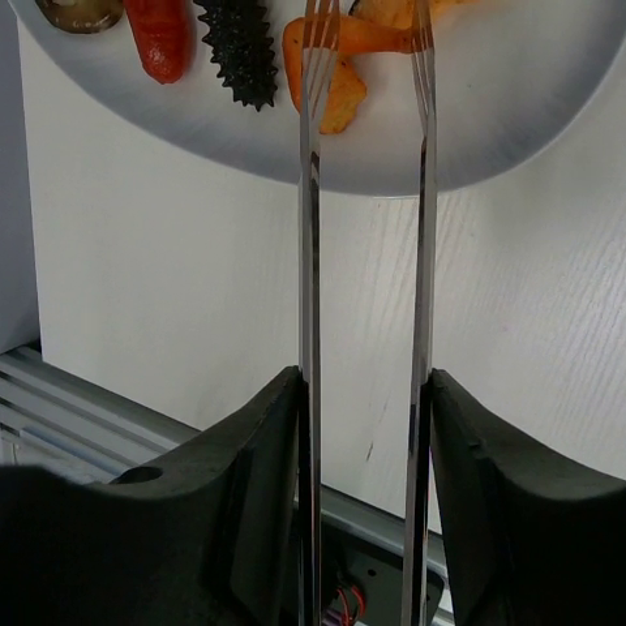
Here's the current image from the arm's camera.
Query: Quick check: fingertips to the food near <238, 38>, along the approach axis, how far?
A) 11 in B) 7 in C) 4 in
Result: B)
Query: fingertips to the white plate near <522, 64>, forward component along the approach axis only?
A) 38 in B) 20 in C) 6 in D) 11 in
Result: C)
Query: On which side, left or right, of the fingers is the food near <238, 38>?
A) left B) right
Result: A)
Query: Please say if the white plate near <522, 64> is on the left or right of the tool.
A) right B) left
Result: A)
